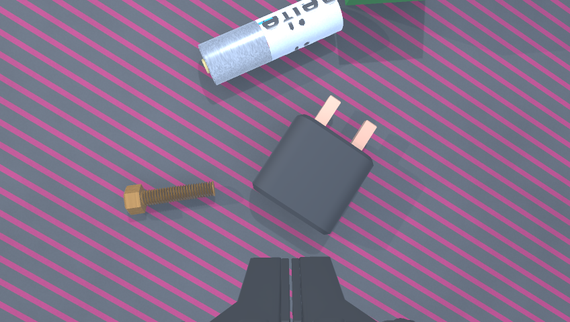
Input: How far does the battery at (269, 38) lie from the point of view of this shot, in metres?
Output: About 0.191 m.
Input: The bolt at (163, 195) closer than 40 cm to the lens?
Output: yes
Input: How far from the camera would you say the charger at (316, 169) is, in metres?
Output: The charger at (316, 169) sits about 0.188 m away.
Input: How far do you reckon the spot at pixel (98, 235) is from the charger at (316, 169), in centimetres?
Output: About 11.3 cm.
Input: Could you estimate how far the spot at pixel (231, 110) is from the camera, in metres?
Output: It's 0.209 m away.
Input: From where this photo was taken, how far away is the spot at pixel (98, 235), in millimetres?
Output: Estimated at 201 mm.
